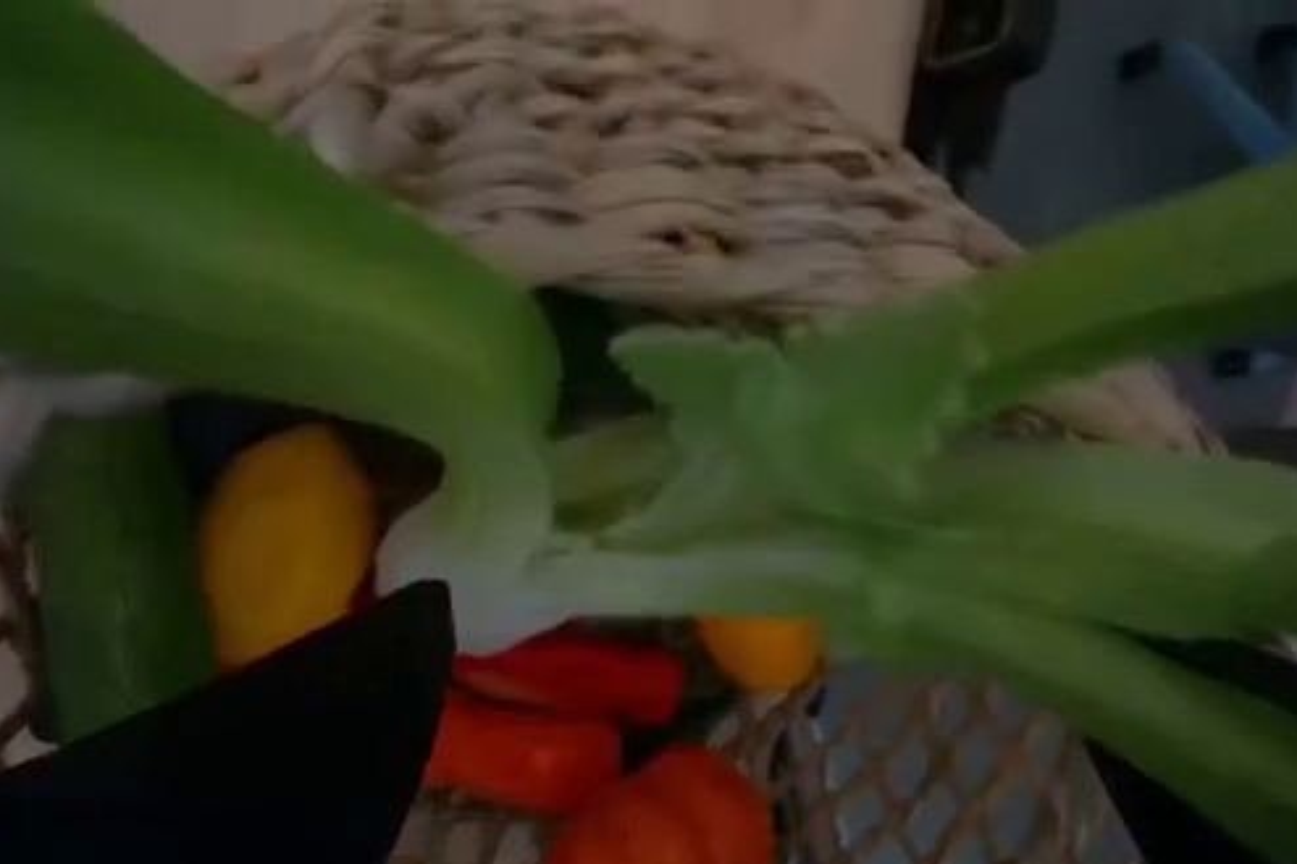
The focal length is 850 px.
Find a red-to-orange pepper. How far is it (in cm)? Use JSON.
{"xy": [529, 760], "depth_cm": 31.0}
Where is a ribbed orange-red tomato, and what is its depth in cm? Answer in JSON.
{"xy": [662, 854], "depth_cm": 29.2}
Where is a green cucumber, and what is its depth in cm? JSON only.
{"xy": [101, 489], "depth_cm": 21.0}
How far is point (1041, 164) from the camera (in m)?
1.49
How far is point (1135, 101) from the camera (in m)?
1.56
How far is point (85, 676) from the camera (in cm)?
21.2
